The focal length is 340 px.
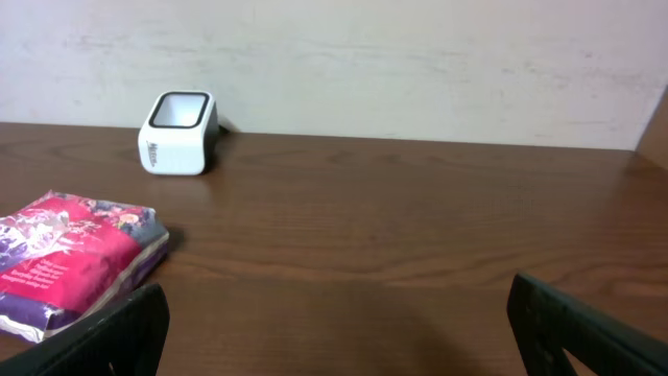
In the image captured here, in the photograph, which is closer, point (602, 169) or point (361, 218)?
point (361, 218)

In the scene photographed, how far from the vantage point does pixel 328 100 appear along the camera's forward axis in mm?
562

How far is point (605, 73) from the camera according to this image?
0.523 metres

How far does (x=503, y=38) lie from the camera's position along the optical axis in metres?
0.501

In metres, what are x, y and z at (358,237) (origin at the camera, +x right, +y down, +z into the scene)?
(0.031, 0.057, 0.378)

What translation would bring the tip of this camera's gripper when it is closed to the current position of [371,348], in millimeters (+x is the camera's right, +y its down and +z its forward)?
(32, 91, 169)

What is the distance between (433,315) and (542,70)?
0.445 metres

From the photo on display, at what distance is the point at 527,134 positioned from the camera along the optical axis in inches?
22.87

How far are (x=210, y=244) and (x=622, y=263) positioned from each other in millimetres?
438

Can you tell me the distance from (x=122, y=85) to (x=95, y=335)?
0.610 m

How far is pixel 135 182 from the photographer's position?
45.5 cm

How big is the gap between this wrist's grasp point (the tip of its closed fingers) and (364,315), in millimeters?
211

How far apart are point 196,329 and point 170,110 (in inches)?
12.93

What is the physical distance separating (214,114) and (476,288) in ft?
1.357

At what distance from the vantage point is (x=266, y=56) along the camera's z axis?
0.528 metres

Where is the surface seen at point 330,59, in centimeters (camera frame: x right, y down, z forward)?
(-0.1, -19.8, 52.6)

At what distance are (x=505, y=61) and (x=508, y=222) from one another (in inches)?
10.47

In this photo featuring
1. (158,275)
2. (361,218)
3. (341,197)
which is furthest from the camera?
(341,197)

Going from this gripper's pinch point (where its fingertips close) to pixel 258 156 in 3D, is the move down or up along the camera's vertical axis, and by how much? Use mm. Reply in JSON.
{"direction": "up", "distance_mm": 83}

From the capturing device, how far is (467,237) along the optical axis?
1.258 ft

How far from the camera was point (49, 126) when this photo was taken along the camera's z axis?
1.962 ft

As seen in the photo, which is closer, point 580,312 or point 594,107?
point 580,312

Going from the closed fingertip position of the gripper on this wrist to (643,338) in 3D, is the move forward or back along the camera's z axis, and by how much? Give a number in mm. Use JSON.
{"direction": "back", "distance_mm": 35}

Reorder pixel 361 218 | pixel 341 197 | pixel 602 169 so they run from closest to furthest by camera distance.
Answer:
pixel 361 218
pixel 341 197
pixel 602 169

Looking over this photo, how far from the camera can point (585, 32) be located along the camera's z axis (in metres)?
0.493

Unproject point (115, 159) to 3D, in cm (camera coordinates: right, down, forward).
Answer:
(-32.5, -4.1, 50.7)
